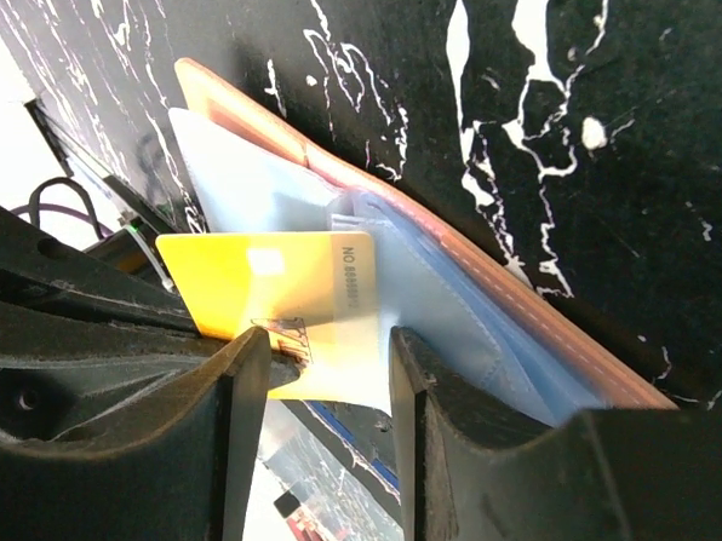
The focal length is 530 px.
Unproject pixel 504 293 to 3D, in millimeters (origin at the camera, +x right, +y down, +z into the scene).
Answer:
(29, 5, 106)

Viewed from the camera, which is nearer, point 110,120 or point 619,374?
point 619,374

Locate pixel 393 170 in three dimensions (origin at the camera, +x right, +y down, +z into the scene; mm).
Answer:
(7, -23, 120)

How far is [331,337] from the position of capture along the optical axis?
0.519 feet

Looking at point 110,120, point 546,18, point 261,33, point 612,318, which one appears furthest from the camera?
point 110,120

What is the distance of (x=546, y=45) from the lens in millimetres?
75

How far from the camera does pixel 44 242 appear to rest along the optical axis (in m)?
0.156

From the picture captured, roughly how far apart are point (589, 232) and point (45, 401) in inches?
6.27

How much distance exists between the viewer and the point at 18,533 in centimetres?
4.1

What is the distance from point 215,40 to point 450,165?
9.2 cm

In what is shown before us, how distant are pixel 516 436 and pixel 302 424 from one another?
34.7cm

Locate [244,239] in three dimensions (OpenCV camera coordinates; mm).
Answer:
(-29, -8, 130)

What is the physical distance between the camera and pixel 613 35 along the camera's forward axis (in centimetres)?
6.7

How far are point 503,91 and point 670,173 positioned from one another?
28 mm

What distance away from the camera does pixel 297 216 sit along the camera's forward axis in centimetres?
14.8

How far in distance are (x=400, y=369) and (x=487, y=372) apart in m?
0.022

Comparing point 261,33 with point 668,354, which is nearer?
point 668,354

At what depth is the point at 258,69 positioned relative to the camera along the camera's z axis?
143mm

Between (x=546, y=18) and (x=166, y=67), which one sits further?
(x=166, y=67)

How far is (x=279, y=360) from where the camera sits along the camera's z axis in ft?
0.539

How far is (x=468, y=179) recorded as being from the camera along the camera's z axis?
0.103m

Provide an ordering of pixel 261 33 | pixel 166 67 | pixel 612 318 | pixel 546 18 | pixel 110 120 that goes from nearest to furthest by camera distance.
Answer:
pixel 546 18 < pixel 612 318 < pixel 261 33 < pixel 166 67 < pixel 110 120

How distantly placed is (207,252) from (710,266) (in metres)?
0.106
